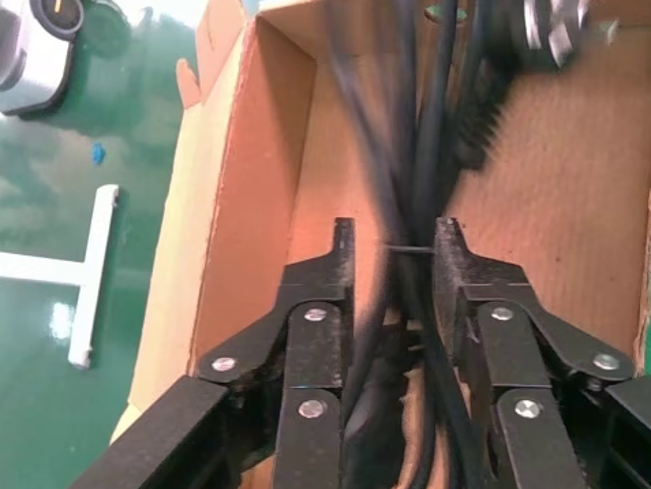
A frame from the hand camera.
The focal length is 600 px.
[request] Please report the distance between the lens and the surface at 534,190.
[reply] Maybe 243 millimetres.
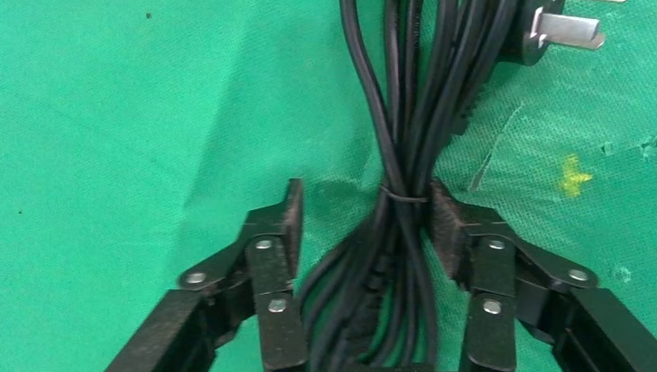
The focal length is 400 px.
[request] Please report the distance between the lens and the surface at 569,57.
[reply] Maybe 144 millimetres.
